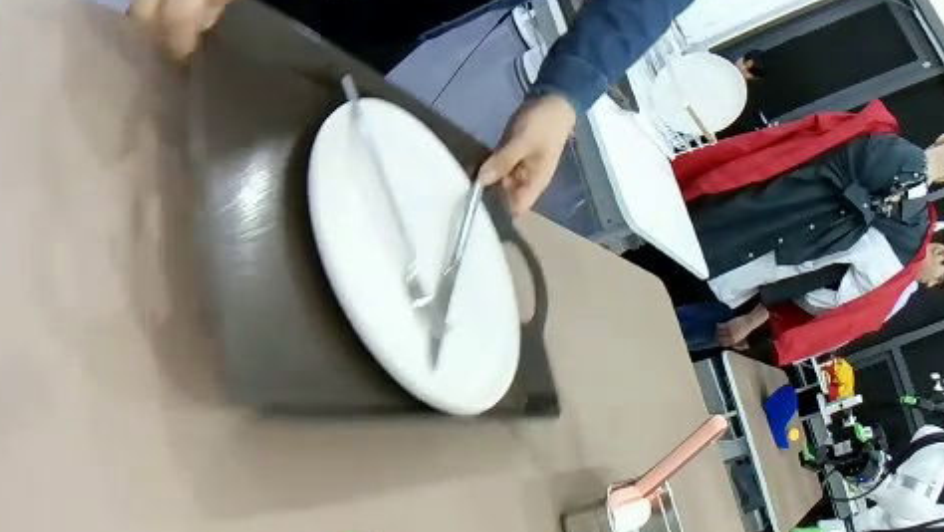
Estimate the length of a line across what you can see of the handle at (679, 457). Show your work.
Actual span ≈ 10.6 cm
Opposite edges: (642, 490), (725, 418)
Span in pixels = sqrt((725 - 642)^2 + (490 - 418)^2) = 110 px
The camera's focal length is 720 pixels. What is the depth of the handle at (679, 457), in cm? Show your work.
Distance from the camera = focal length * actual span / span in pixels = 720 * 10.6 / 110 = 69.4 cm
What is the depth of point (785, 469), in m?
2.333
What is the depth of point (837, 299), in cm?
206.5
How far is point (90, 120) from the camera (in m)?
0.334
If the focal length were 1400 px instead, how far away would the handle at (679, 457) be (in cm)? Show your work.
Distance from the camera = focal length * actual span / span in pixels = 1400 * 10.6 / 110 = 134.9 cm
